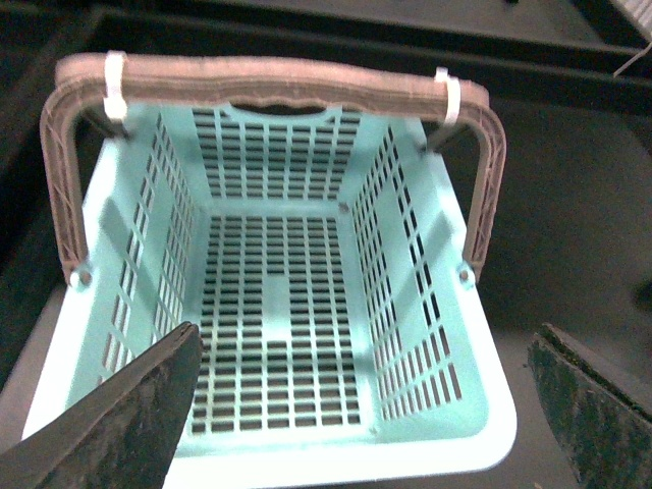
- camera to point (203, 212) distance pls
(in cm) Tell me briefly.
- Approximately 53.2 cm.
- Locate the empty basket and estimate the distance from the camera (cm).
- (276, 307), 47.9 cm
